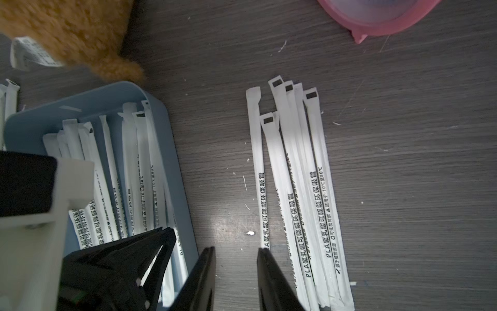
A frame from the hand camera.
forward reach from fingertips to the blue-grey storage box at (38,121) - 12.7 centimeters
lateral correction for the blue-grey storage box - Left
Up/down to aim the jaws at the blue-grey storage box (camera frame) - Up
